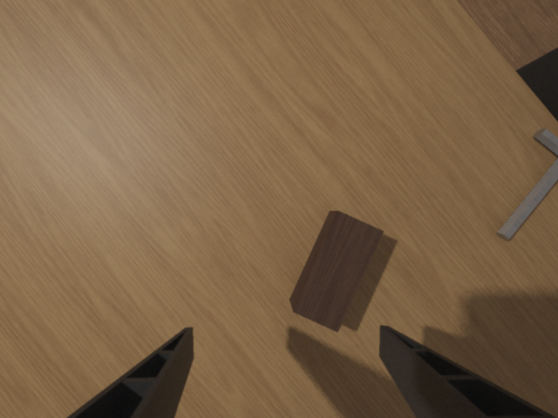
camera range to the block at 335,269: 168mm
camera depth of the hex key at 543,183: 194mm
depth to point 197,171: 188mm
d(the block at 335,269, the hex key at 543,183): 138mm
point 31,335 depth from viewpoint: 181mm
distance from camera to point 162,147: 186mm
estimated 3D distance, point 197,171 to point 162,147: 26mm
